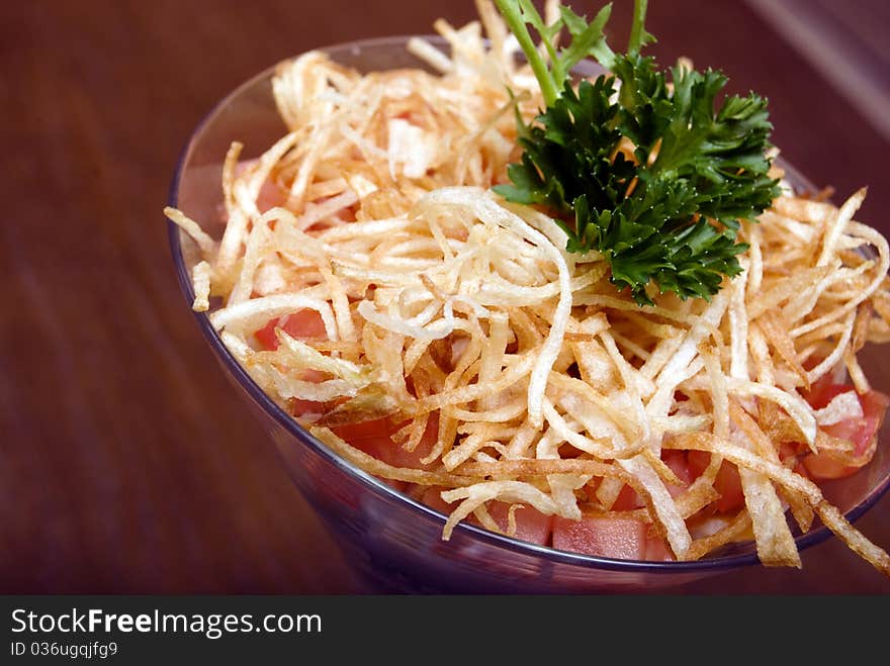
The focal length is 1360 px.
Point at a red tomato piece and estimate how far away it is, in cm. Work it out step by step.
Position in the image: (602, 537)
Opposite edges: (553, 532), (645, 541)
Apparent span = √((645 - 553)² + (541 - 532)²) = 92 px
Physical span ≈ 1.3 cm
Distance from the camera = focal length × physical span / apparent span = 1360 × 1.3 / 92 = 19.2 cm
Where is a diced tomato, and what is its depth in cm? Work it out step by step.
Position in the image: (385, 445)
Opposite edges: (334, 431), (432, 450)
Apparent span = √((432 - 334)² + (450 - 431)²) = 100 px
Physical span ≈ 1.4 cm
Distance from the camera = focal length × physical span / apparent span = 1360 × 1.4 / 100 = 19.0 cm
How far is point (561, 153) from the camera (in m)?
0.213
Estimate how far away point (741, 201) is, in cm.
21.2
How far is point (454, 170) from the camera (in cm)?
22.1
